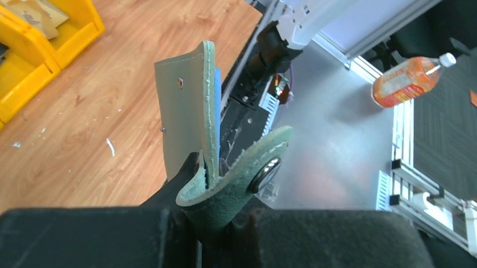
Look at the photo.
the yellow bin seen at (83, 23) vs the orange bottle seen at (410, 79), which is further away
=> The orange bottle
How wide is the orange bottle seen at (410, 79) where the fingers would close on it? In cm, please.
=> 10.2 cm
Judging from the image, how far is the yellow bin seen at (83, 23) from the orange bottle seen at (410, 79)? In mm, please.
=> 803 mm
